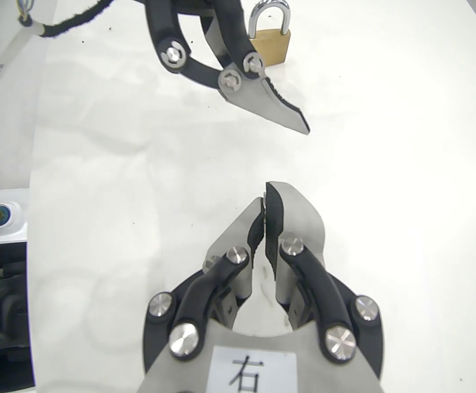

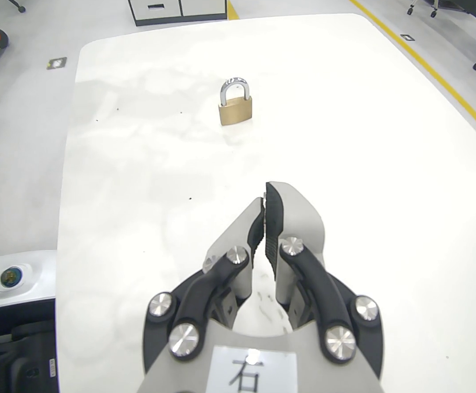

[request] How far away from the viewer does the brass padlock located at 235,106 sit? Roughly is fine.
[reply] about 27 centimeters
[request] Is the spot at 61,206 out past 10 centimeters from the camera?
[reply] yes
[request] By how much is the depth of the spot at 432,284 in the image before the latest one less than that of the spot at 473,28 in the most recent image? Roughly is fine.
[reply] 181 centimeters
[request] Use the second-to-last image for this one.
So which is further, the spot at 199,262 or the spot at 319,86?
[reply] the spot at 319,86
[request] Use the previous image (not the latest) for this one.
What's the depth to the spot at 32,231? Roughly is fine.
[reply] about 18 centimeters
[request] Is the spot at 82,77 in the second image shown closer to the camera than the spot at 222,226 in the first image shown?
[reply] no
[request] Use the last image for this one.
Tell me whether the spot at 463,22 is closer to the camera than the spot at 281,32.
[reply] no
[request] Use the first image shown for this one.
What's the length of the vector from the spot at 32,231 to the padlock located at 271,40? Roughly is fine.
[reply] about 27 centimeters
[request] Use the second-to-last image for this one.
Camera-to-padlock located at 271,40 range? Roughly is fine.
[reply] about 19 centimeters
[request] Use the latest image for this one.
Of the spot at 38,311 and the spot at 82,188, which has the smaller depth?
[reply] the spot at 82,188
